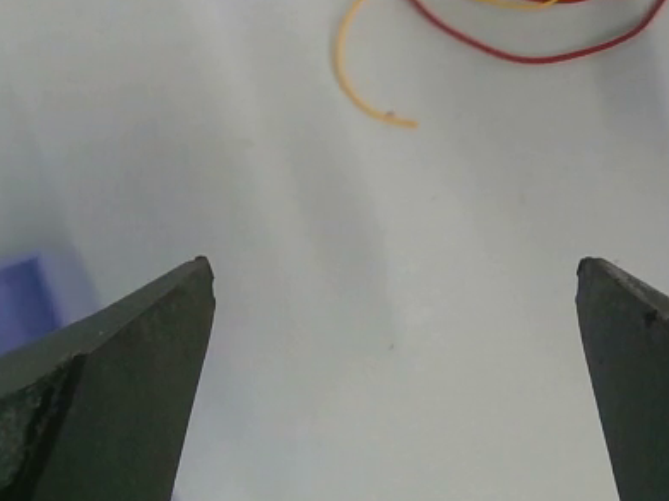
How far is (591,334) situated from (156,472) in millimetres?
88

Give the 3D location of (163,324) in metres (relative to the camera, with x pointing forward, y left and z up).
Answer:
(0.125, 0.030, -0.013)

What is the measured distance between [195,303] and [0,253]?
0.180m

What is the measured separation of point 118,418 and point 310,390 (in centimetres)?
21.0

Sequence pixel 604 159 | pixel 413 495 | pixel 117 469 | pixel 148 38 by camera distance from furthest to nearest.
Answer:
pixel 604 159
pixel 413 495
pixel 148 38
pixel 117 469

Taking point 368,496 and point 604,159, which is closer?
point 368,496

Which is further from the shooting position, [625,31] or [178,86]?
[625,31]

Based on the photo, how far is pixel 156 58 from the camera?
299 millimetres

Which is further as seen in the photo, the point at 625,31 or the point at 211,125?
the point at 625,31

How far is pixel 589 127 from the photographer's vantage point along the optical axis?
0.342 metres

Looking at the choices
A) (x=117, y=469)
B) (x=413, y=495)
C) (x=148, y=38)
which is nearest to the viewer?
(x=117, y=469)

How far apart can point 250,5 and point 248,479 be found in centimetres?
21.4

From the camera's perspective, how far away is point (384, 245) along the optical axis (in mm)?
319

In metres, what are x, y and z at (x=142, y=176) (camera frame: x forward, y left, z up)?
(0.298, 0.083, 0.033)

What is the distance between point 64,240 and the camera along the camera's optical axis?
11.48 inches

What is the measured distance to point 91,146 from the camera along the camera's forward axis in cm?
29.4

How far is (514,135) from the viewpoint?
33.3 centimetres

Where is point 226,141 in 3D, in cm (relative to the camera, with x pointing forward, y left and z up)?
(30.5, 4.8, 5.0)

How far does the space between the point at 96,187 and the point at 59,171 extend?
16mm

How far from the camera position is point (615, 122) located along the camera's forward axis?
0.345m

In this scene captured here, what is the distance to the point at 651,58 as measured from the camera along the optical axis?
350mm

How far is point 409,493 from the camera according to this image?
322 millimetres

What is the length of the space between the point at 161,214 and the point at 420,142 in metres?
0.125
